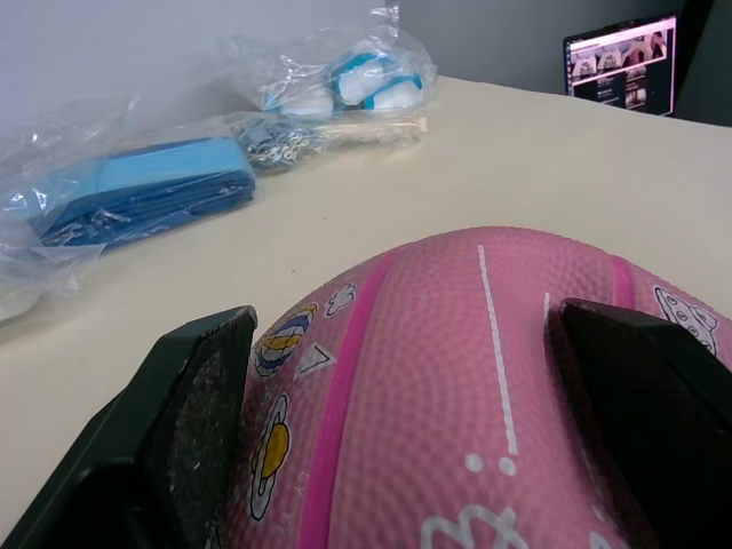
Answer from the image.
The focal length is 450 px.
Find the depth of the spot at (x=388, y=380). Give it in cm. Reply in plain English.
It's about 7.1 centimeters away.
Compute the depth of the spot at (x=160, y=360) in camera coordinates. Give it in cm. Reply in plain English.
Roughly 6.9 centimeters from the viewpoint.
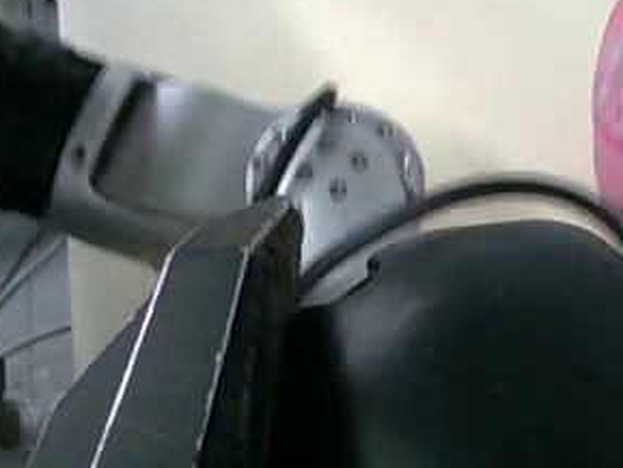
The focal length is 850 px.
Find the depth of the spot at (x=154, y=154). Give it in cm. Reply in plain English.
It's about 27.2 centimeters away.
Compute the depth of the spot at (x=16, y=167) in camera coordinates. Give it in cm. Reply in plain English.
Roughly 26.5 centimeters from the viewpoint.
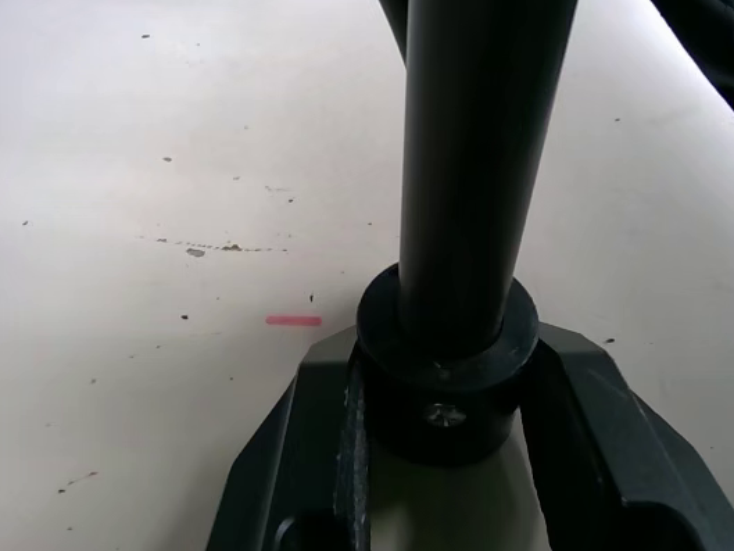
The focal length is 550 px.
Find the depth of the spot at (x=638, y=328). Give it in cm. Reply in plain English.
It's about 11.2 centimeters away.
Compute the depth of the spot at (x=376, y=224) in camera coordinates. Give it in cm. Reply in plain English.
Roughly 13.5 centimeters from the viewpoint.
